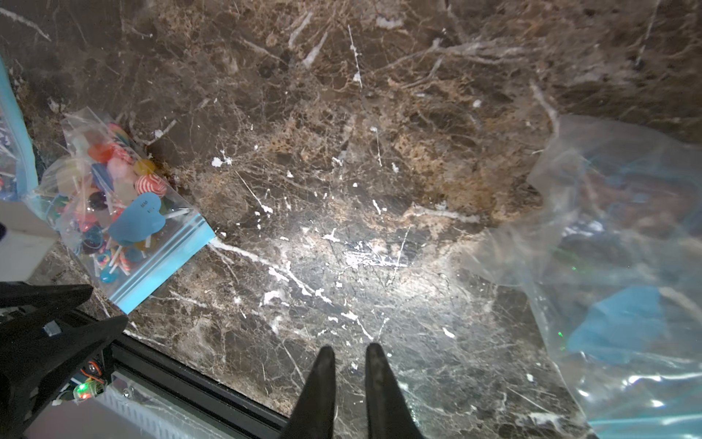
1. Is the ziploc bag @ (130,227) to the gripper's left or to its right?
Left.
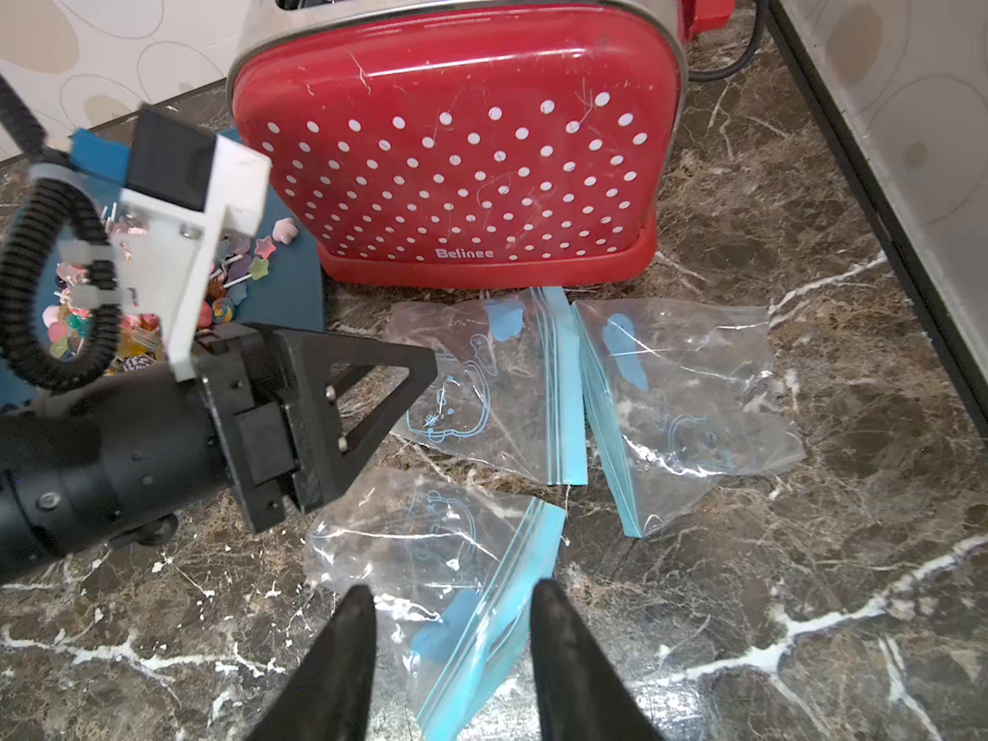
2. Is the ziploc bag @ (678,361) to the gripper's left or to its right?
Right.
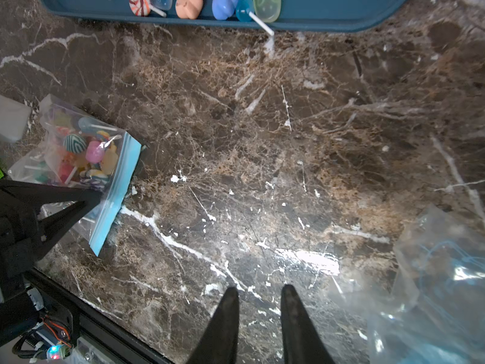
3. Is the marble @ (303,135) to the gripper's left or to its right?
Right.
